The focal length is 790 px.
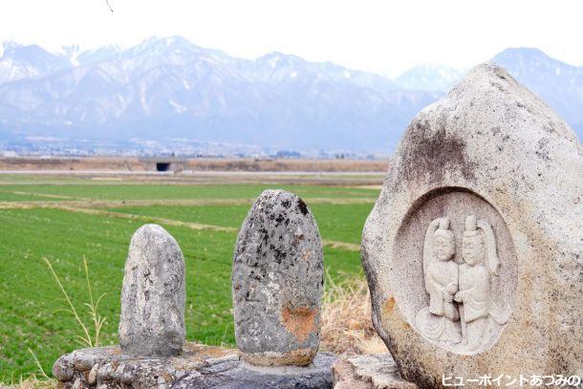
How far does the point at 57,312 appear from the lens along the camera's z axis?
18.2m

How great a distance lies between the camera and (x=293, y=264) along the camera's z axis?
31.7 feet

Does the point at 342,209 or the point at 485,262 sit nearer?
the point at 485,262

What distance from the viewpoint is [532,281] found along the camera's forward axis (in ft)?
22.9

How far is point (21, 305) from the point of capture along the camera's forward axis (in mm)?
18828

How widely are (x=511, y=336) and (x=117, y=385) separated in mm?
5169

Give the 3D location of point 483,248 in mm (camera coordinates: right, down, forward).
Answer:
(1841, 514, 7570)

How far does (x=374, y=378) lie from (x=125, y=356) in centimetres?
382

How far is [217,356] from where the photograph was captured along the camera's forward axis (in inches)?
420

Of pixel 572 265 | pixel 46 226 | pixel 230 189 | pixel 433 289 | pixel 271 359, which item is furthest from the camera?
pixel 230 189

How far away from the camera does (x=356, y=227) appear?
1559 inches

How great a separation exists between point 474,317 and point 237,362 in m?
3.63

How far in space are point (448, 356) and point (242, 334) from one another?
3.03 metres

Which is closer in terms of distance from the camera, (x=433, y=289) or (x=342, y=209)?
(x=433, y=289)

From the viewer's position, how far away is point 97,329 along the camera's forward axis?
40.2 feet

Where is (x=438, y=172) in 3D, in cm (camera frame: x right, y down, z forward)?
(145, -22, 777)

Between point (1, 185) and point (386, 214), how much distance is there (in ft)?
211

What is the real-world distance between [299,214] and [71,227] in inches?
1130

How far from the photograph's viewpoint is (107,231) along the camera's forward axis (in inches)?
1390

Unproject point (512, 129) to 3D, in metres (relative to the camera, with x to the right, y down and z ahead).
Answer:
(2.05, -0.60, 7.31)

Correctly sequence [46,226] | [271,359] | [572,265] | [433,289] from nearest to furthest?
[572,265]
[433,289]
[271,359]
[46,226]

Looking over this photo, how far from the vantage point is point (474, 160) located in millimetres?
7430

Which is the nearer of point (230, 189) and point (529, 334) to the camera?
point (529, 334)
